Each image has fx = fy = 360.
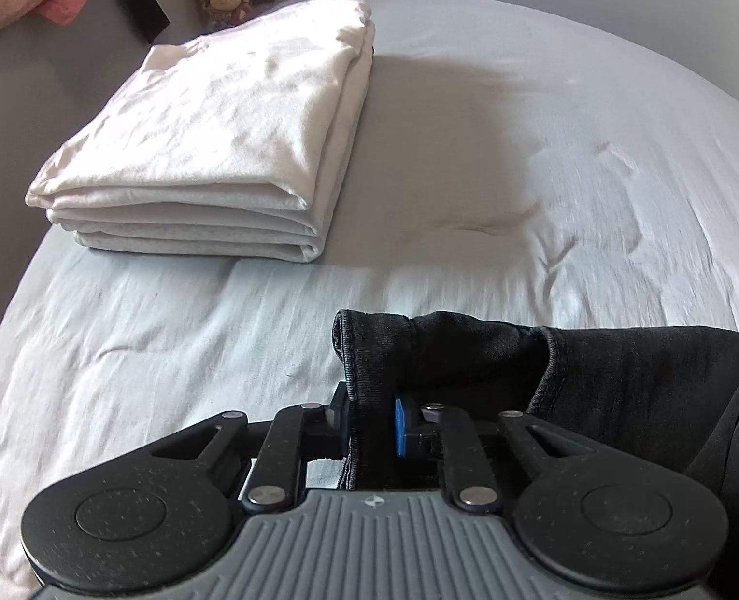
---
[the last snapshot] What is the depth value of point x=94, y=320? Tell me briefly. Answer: About 22.9 centimetres.
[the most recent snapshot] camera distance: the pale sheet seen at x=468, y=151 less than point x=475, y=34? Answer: Yep
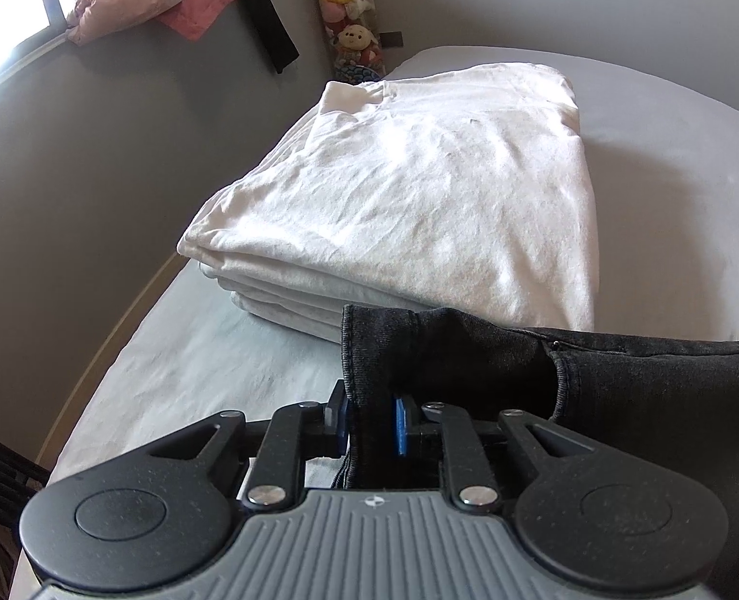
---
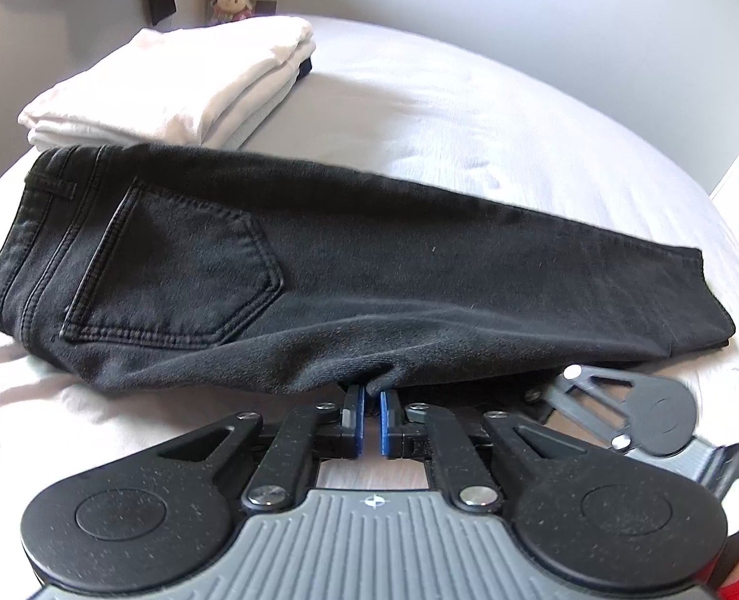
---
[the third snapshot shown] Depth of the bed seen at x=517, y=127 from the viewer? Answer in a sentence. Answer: The camera is 57.9 centimetres from the bed seen at x=517, y=127.
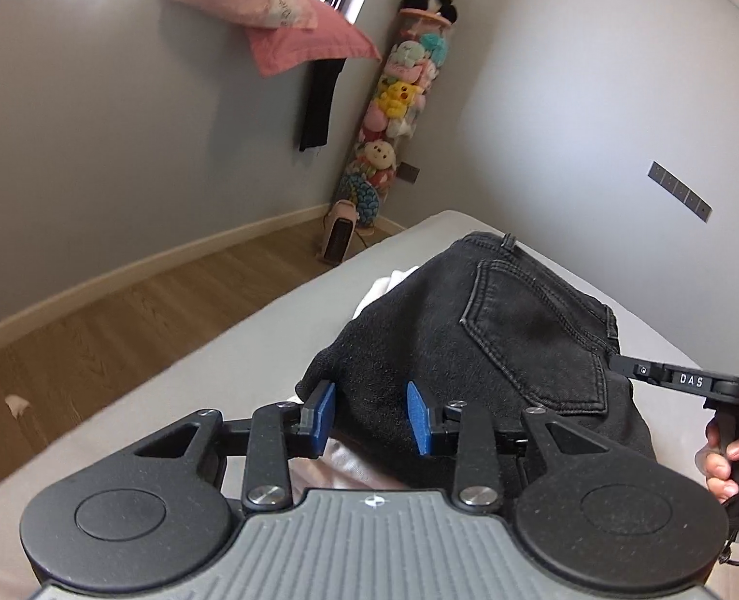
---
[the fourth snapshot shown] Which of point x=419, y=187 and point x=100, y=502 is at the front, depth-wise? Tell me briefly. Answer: Looks like point x=100, y=502.
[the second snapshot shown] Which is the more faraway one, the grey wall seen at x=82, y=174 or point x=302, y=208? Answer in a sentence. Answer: My answer is the grey wall seen at x=82, y=174.
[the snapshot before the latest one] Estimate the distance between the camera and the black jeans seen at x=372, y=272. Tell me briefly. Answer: About 29.3 centimetres.
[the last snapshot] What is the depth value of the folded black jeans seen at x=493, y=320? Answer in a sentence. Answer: It's 21.0 centimetres away.
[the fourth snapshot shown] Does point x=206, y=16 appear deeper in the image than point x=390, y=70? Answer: Nope
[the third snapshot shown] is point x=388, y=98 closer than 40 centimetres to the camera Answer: Nope
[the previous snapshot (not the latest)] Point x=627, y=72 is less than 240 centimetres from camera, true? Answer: Yep
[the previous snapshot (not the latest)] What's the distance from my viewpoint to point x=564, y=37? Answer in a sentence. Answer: I'd say 126.8 centimetres.
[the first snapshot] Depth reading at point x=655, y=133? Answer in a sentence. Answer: I'd say 35.5 centimetres.
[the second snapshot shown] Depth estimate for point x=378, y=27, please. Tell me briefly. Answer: About 150.2 centimetres from the camera.
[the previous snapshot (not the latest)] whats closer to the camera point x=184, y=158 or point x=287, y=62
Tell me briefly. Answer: Looks like point x=184, y=158.
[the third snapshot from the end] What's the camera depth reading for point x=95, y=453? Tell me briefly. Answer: About 22.3 centimetres.
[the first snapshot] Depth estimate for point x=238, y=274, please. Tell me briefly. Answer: 25.1 centimetres.
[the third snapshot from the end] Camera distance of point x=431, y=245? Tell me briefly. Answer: Approximately 18.0 centimetres.
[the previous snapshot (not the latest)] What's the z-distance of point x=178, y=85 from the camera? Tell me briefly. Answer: About 28.7 centimetres from the camera.
